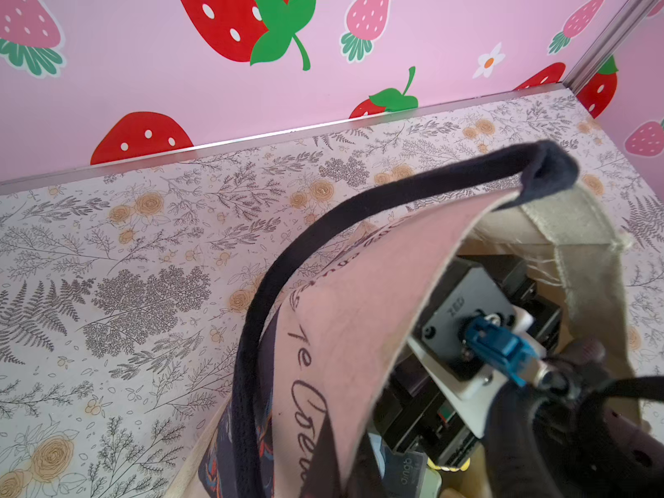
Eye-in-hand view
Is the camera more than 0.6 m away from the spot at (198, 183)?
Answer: No
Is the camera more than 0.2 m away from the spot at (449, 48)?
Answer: Yes
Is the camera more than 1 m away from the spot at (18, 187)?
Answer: No
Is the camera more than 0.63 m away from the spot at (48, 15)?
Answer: No
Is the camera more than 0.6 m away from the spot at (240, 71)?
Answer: No
